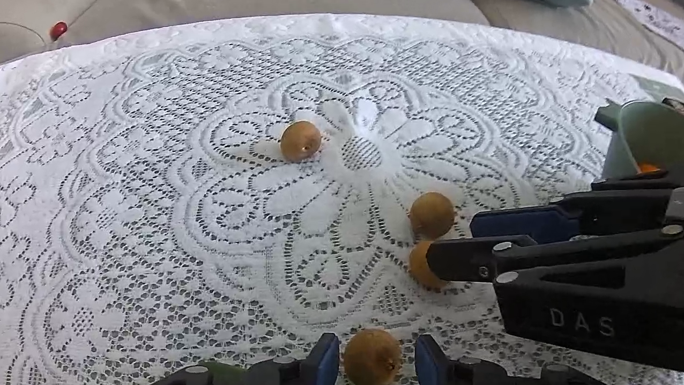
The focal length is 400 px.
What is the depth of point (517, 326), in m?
0.115
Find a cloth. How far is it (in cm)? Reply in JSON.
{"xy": [132, 227], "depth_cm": 21.6}
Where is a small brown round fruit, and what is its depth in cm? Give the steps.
Position in the image: (301, 139)
Edge pixels: (282, 153), (318, 129)
Apparent size = sqrt((318 - 282)**2 + (153 - 129)**2) = 43 px
Real size ~ 2.9 cm
Depth = focal length * real size / apparent size = 400 * 2.9 / 43 = 27.0 cm
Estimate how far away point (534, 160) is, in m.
0.301
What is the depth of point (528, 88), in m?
0.379
